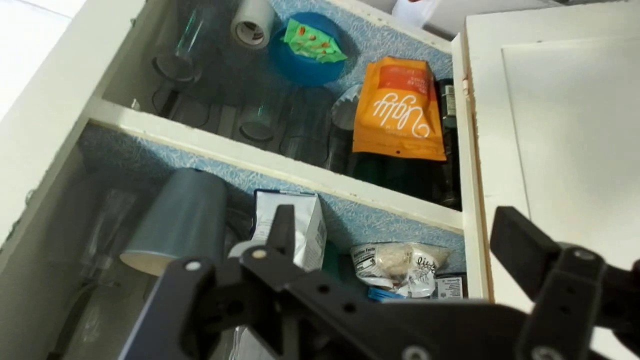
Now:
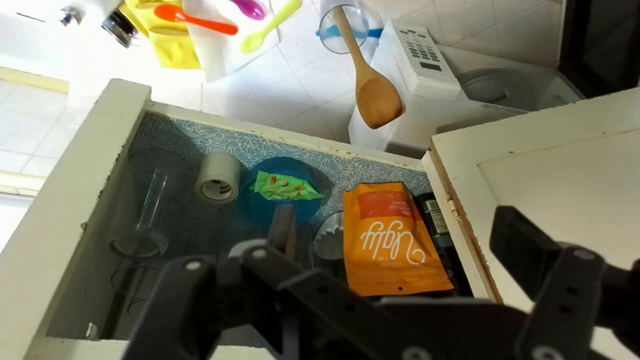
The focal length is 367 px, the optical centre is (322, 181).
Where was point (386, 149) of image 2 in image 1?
[421, 30]
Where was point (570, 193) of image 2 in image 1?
[581, 87]
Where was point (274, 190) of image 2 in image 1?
[302, 42]
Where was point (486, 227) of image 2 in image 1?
[488, 105]
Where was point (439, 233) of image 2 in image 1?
[448, 115]
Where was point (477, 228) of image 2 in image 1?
[480, 104]
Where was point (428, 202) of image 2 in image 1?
[447, 86]
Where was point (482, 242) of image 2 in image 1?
[480, 116]
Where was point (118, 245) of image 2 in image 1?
[160, 64]
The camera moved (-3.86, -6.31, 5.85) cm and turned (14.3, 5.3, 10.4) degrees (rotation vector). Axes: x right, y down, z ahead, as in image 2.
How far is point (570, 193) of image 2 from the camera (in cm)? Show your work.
Match in image 1: (581, 87)
Lens distortion: small
Corrected for the turn = (581, 87) rotated by (-14.3, -5.3, -10.4) degrees = (513, 145)
Disparity in x = 513 - 570 = -57 px
Pixels from centre = 513 - 322 = 191 px
Depth = (focal length * move right - pixels from centre * move ahead) / disparity = (367 * (-3.86) - 191 * 5.85) / (-57) = (-1416.62 - 1117.35) / (-57) = -2533.97 / (-57) = 44.5 cm
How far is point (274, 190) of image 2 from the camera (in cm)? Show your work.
Match in image 1: (302, 42)
Lens distortion: small
Corrected for the turn = (302, 42) rotated by (-14.3, -5.3, -10.4) degrees = (254, 147)
Disparity in y = 147 - 190 = -43 px
Pixels from centre = 147 - 181 = -34 px
Depth = (focal length * move down - pixels from centre * move ahead) / disparity = (367 * (-6.31) - (-34) * 5.85) / (-43) = (-2315.77 - (-198.9)) / (-43) = -2116.87 / (-43) = 49.2 cm
